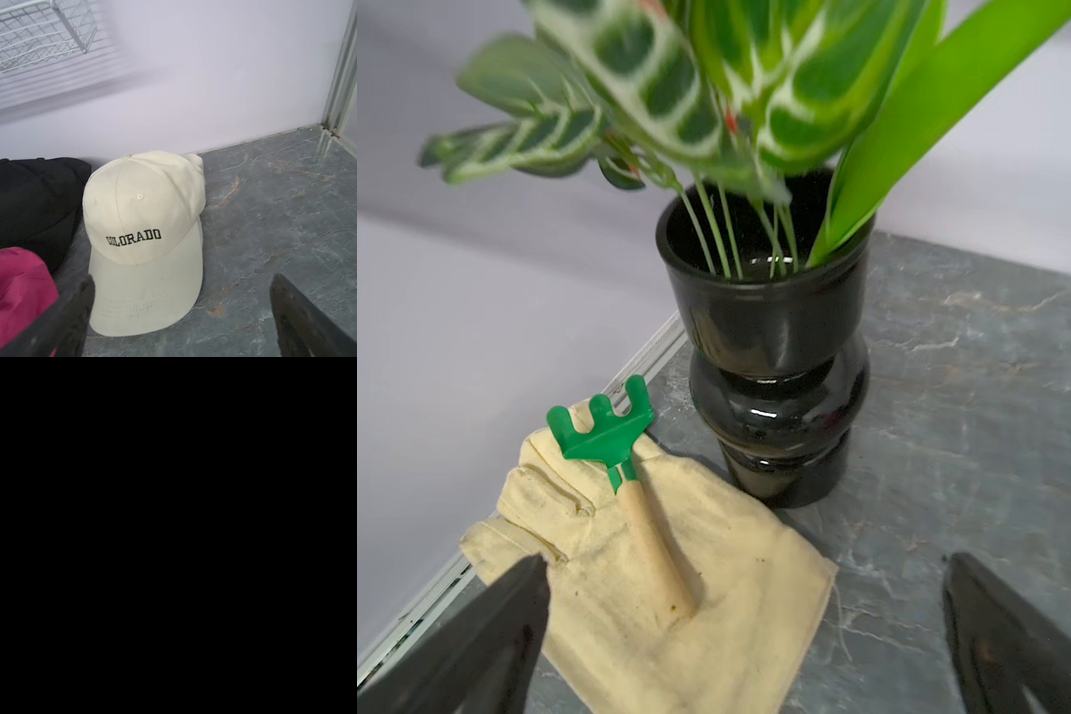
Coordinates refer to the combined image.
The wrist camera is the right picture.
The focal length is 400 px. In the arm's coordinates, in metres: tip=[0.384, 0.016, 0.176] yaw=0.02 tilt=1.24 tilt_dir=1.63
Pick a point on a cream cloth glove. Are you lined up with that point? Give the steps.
Cream cloth glove: pixel (751, 583)
Where the gripper would land if lowered vertically: (771, 682)
Offset right in the picture ≈ -0.009 m
Offset up in the picture ≈ 0.044 m
Picture right, in the arm's axes = (cos(yaw), sin(yaw)) = (cos(0.02), sin(0.02)) = (1.000, 0.020)
Picture up, in the arm's axes = (-sin(yaw), cos(yaw)) = (-0.020, 1.000)
Move = offset right * picture right + offset up * picture up = -0.009 * (1.000, 0.020) + 0.044 * (-0.020, 1.000) = (-0.010, 0.044) m
Goal = tip + move = (0.384, 0.016) + (-0.010, 0.044) = (0.374, 0.060) m
Length of the move = sqrt((-0.010)^2 + 0.044^2) = 0.045 m
Lined up (within 0.02 m)? 0.045 >= 0.02, so no
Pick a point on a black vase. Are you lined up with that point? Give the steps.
Black vase: pixel (773, 371)
Where the gripper would land if lowered vertically: (771, 682)
Offset right in the picture ≈ 0.013 m
Offset up in the picture ≈ 0.088 m
Picture right, in the arm's axes = (cos(yaw), sin(yaw)) = (cos(0.02), sin(0.02)) = (1.000, 0.020)
Picture up, in the arm's axes = (-sin(yaw), cos(yaw)) = (-0.020, 1.000)
Move = offset right * picture right + offset up * picture up = 0.013 * (1.000, 0.020) + 0.088 * (-0.020, 1.000) = (0.011, 0.088) m
Goal = tip + move = (0.384, 0.016) + (0.011, 0.088) = (0.395, 0.104) m
Length of the move = sqrt(0.011^2 + 0.088^2) = 0.089 m
Lined up (within 0.02 m)? 0.089 >= 0.02, so no
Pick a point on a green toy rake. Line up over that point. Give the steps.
Green toy rake: pixel (603, 433)
Where the gripper would land if lowered vertically: (771, 682)
Offset right in the picture ≈ -0.118 m
Offset up in the picture ≈ 0.141 m
Picture right, in the arm's axes = (cos(yaw), sin(yaw)) = (cos(0.02), sin(0.02)) = (1.000, 0.020)
Picture up, in the arm's axes = (-sin(yaw), cos(yaw)) = (-0.020, 1.000)
Move = offset right * picture right + offset up * picture up = -0.118 * (1.000, 0.020) + 0.141 * (-0.020, 1.000) = (-0.121, 0.139) m
Goal = tip + move = (0.384, 0.016) + (-0.121, 0.139) = (0.263, 0.155) m
Length of the move = sqrt((-0.121)^2 + 0.139^2) = 0.184 m
Lined up before moving (within 0.02 m)? 0.184 >= 0.02, so no
